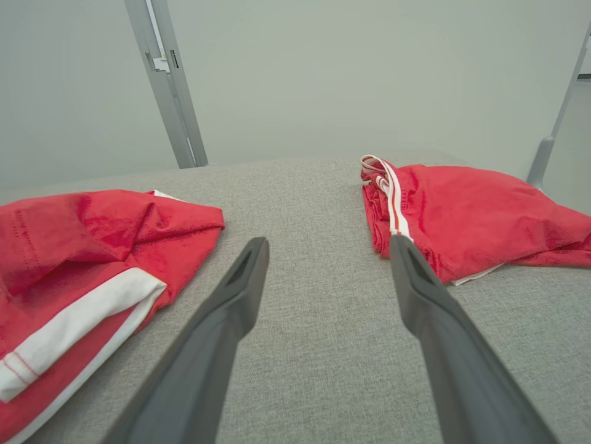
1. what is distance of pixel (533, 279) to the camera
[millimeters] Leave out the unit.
235
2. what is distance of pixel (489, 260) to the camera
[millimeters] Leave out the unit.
233
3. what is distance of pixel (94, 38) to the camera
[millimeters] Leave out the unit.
623
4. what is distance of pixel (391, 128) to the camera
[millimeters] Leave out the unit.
767
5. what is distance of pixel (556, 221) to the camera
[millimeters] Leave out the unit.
244
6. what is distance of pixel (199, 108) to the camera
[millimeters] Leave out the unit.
718
